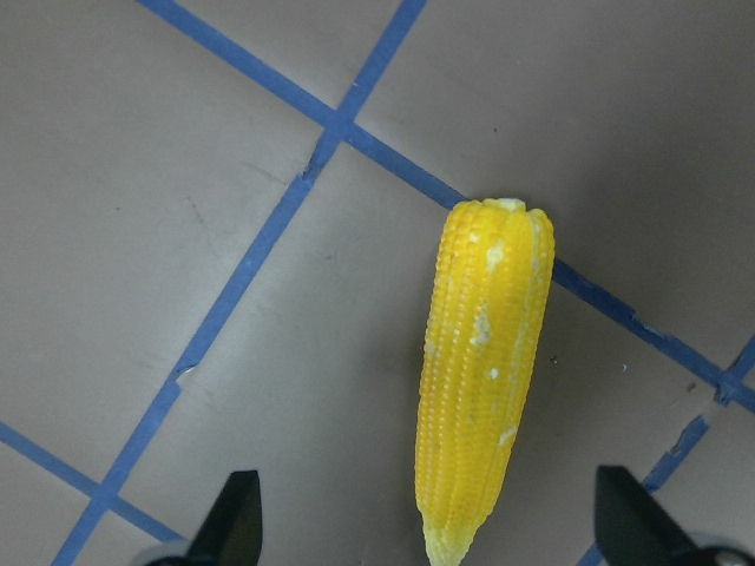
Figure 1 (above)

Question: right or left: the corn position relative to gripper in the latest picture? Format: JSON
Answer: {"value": "right"}

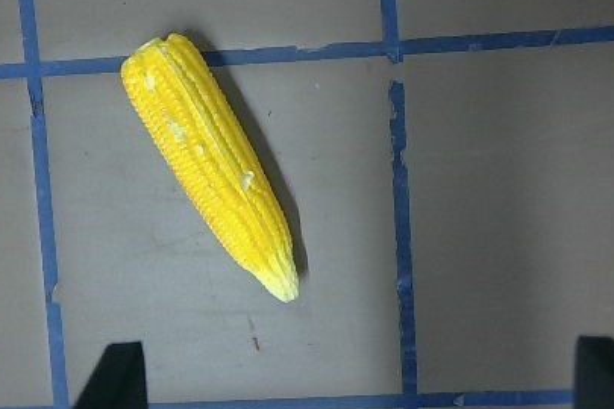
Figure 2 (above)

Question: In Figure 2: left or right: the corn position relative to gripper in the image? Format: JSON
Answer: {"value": "left"}

